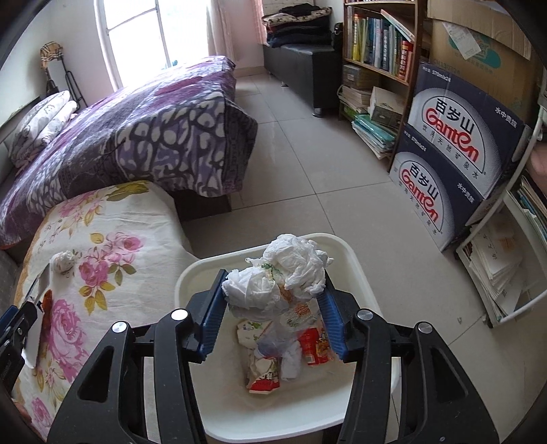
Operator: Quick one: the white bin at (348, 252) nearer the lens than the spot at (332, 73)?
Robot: yep
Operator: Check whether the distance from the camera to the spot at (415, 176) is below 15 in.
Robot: nope
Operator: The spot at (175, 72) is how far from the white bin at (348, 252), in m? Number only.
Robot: 1.231
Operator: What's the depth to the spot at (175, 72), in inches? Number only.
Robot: 33.5
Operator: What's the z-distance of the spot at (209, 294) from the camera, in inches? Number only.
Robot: 3.6
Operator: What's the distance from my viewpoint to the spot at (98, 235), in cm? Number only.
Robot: 29.5
